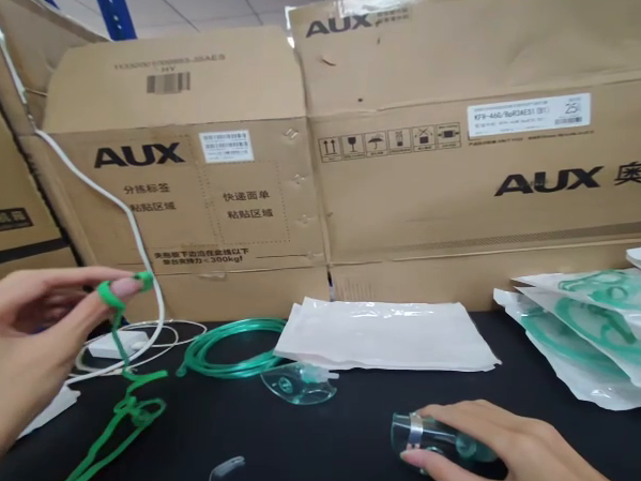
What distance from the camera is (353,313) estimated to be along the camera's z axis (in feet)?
1.625

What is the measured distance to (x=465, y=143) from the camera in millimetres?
425

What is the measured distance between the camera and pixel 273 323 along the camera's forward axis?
481 mm

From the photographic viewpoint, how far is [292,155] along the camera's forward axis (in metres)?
0.458

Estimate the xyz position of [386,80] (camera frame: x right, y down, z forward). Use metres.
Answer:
(0.084, -0.262, 0.434)

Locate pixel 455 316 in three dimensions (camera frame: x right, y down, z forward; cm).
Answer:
(19.6, 14.5, 46.7)

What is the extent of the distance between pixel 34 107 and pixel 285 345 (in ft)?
1.727

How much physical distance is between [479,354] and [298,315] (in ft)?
0.817

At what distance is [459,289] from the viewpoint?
50.0cm

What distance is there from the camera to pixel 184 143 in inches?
18.22

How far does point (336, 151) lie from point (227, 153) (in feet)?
0.474

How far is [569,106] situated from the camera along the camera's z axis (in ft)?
1.318

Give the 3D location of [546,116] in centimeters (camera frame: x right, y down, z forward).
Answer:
(27.4, -19.8, 40.7)

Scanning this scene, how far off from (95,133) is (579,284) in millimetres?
667

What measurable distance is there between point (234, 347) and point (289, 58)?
1.673 feet

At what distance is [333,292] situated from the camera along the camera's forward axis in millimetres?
521

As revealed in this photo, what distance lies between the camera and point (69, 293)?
240mm

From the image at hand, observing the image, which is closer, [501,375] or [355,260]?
[501,375]

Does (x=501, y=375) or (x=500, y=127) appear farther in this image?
(x=500, y=127)

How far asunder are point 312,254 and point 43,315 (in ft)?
1.057
